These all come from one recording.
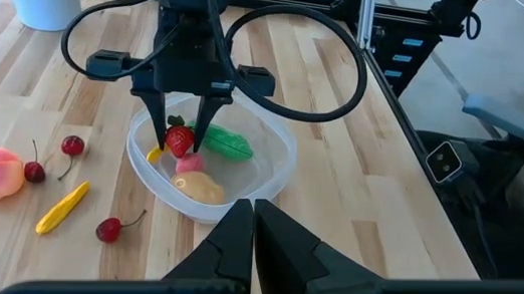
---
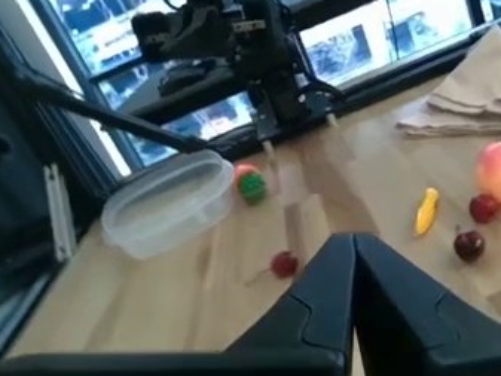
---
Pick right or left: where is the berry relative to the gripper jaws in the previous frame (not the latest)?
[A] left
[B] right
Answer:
[A]
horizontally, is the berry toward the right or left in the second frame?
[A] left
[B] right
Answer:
[B]
